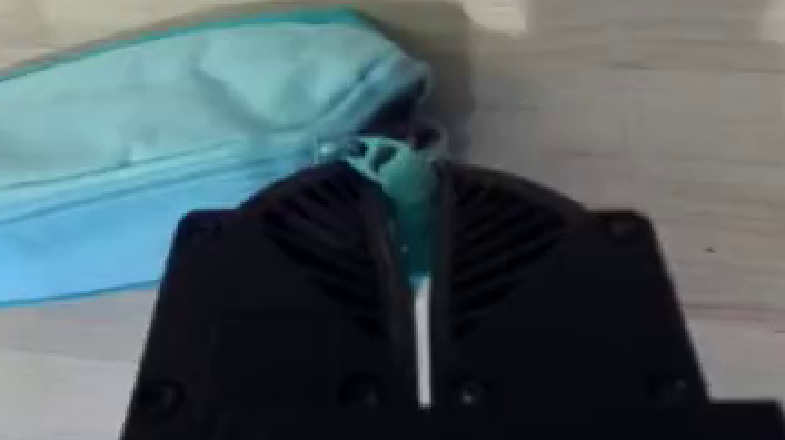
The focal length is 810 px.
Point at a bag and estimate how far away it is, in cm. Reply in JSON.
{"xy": [112, 176], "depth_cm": 23.5}
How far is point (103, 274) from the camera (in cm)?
26.2
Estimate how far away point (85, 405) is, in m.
0.360
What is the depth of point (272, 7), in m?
0.290
